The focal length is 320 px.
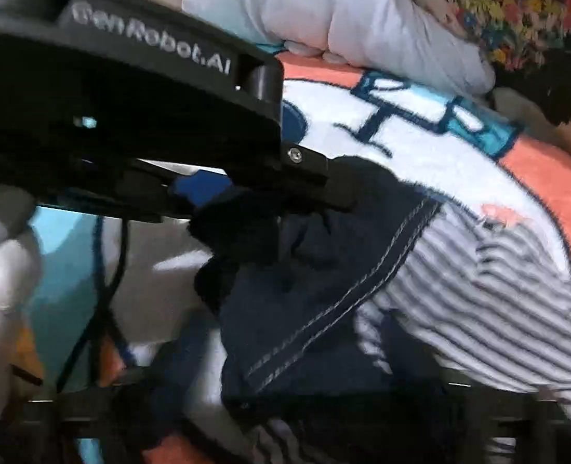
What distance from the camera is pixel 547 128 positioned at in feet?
0.67

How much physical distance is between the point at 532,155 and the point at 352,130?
155mm

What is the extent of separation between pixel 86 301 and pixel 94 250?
3.5 centimetres

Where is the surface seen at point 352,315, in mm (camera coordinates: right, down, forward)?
(22, 27, 101)

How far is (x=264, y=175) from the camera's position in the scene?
92mm

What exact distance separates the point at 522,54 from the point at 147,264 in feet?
1.00

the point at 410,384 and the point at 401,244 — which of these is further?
the point at 401,244

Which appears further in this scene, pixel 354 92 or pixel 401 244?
pixel 354 92

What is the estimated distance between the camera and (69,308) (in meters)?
0.14

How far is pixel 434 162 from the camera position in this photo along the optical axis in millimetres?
198

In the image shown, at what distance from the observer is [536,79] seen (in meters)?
0.18

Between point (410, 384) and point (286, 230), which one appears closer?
point (410, 384)

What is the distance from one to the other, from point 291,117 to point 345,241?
0.17 m

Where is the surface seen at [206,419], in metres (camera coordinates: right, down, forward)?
(-0.030, 0.070, 0.102)

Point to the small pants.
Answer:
(480, 303)

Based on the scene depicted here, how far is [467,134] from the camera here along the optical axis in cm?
21.8

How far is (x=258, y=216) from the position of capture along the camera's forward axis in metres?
0.12

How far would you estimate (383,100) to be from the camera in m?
0.26
